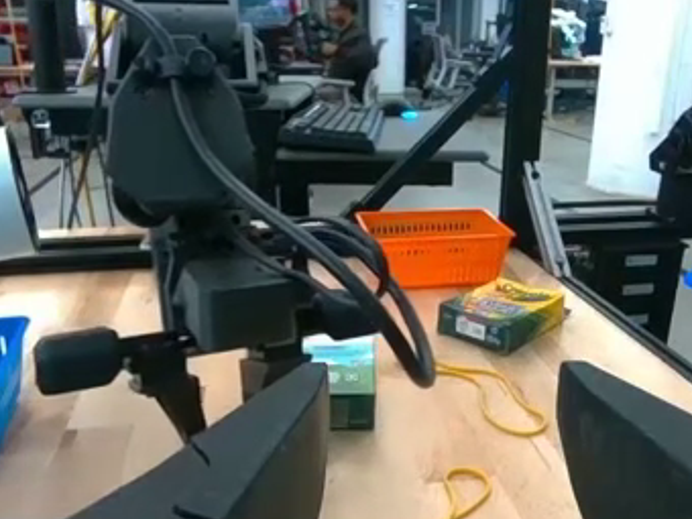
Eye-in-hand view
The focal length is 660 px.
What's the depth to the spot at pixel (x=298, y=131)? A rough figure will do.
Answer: It's roughly 1131 millimeters from the lens.
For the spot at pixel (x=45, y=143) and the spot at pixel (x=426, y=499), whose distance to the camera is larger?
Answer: The spot at pixel (x=45, y=143) is farther.
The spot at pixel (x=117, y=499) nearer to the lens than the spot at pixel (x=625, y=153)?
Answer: Yes
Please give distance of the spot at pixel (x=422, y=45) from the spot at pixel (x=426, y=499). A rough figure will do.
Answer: Roughly 3640 millimeters.
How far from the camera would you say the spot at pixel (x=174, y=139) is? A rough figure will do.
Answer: Roughly 290 millimeters.
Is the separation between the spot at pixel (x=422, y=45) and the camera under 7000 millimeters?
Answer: Yes
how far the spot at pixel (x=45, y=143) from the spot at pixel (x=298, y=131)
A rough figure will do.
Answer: Around 475 millimeters, point to point.
